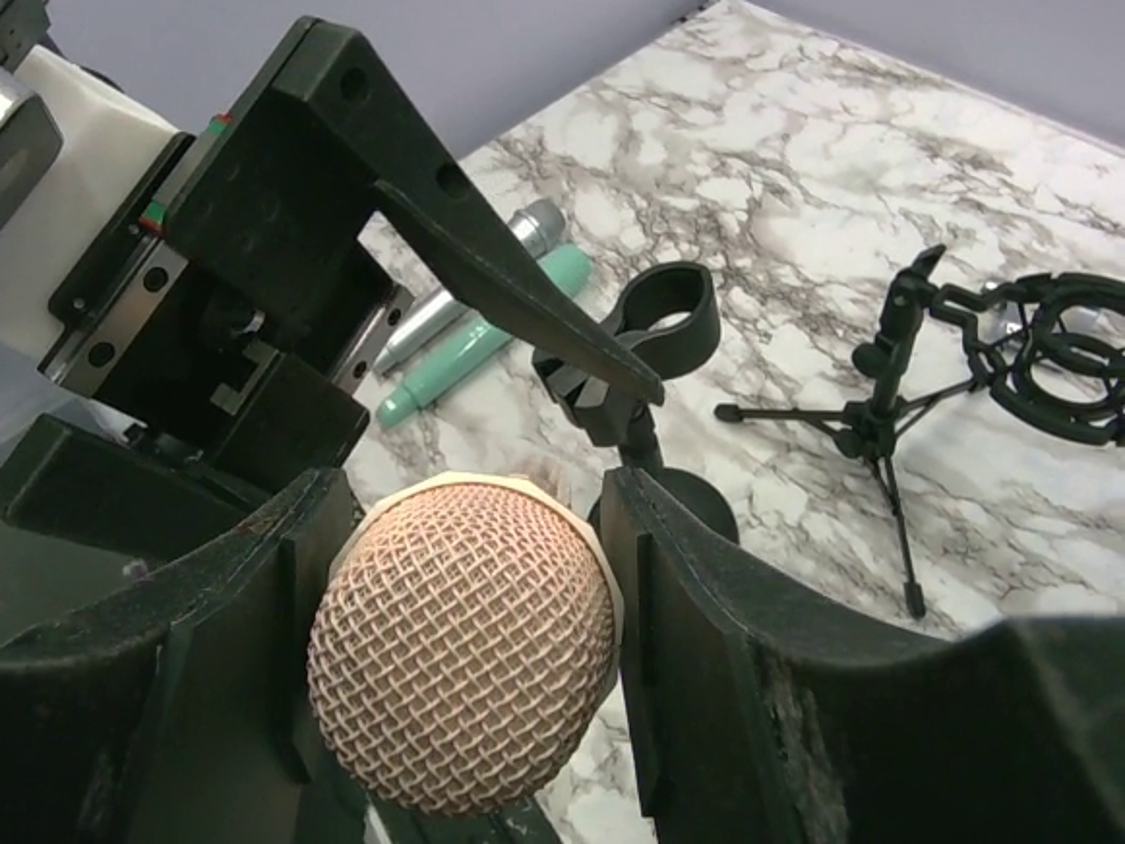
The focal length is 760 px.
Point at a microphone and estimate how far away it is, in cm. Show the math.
Pixel: (463, 645)
Opposite edges: (372, 793), (549, 495)
Apparent span = sqrt((549 - 372)**2 + (793 - 495)**2) = 347 px
Actual span ~ 4.9 cm
Depth = focal length * actual span / apparent span = 760 * 4.9 / 347 = 10.7 cm
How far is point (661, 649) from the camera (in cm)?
10.1
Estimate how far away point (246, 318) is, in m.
0.196
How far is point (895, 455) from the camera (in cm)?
54.6
